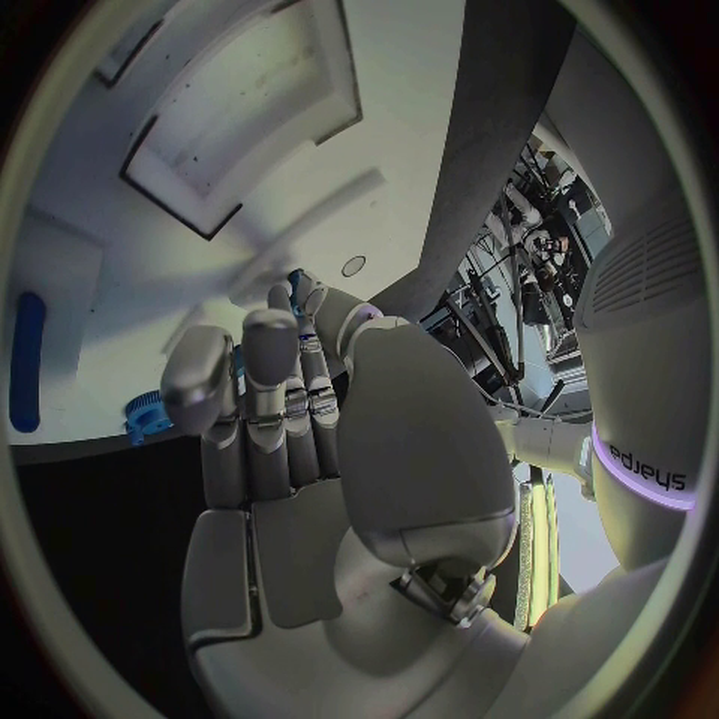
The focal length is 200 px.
depth of the surface at (300, 279) - 120 mm.
further back: the surface at (468, 187) or the surface at (262, 274) - The surface at (468, 187).
3D dist the surface at (360, 288) to the surface at (186, 294) - 168 mm.
farther one between the surface at (454, 176) and the surface at (186, 294) - The surface at (454, 176).
the surface at (235, 274) depth (from camera) - 106 mm.
camera-to-surface at (360, 288) distance - 219 mm.
